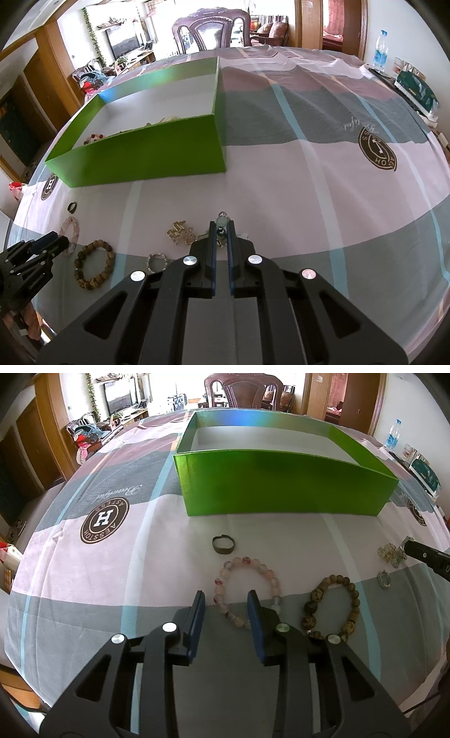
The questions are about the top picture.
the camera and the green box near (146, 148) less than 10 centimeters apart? nope
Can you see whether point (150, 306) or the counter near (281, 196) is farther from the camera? the counter near (281, 196)
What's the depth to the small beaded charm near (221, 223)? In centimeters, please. roughly 11.8 centimeters
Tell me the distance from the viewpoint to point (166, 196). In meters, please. roughly 0.181 meters
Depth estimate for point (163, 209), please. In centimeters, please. roughly 17.2 centimeters
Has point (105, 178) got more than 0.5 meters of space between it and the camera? nope
